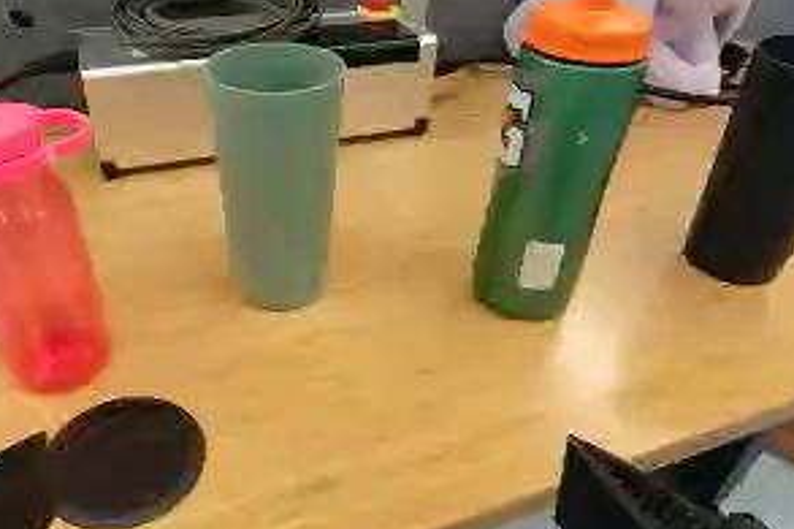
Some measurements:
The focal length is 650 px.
[request] Not the length, the width: how wide is the green cup?
[reply] I'd estimate 74 mm.
[request] Which one is farther, camera-wise: the pink bottle or the green cup?
[reply] The green cup lies farther out.
[request] In the real world, how long is the green cup?
[reply] Probably 184 mm.
